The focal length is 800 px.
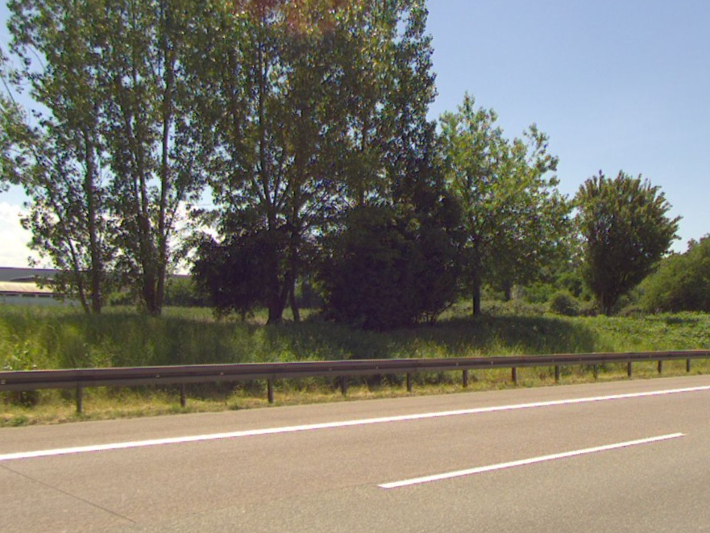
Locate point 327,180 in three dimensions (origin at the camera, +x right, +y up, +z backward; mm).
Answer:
(-836, 2518, -24636)

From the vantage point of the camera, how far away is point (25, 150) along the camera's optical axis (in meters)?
23.4

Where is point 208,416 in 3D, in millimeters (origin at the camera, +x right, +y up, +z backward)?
(-2380, -2344, -12812)

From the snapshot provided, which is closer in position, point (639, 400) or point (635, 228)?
point (639, 400)

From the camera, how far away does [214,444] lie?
10.00 m

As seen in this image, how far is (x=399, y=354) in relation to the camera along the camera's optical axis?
2031 cm

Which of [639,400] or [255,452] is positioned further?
[639,400]

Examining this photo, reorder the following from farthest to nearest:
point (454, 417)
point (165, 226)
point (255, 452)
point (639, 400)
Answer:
point (165, 226)
point (639, 400)
point (454, 417)
point (255, 452)

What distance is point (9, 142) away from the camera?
819 inches

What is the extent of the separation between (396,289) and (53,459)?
56.6 feet

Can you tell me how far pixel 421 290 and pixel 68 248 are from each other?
37.7 feet

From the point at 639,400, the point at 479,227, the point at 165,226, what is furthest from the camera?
the point at 479,227

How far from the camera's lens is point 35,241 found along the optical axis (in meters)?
22.8

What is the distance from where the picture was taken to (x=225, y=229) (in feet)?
85.8

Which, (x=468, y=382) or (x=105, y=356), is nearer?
(x=105, y=356)

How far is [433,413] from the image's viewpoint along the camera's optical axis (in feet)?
44.4

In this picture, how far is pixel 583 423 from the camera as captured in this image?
12168mm

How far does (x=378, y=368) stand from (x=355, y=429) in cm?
600

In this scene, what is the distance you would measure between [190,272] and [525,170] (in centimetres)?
1441

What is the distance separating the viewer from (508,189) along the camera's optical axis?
2907 centimetres

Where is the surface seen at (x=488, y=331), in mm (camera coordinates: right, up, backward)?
(4475, -2095, -26818)

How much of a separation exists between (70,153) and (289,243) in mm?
6826

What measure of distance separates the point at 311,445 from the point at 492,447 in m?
2.22
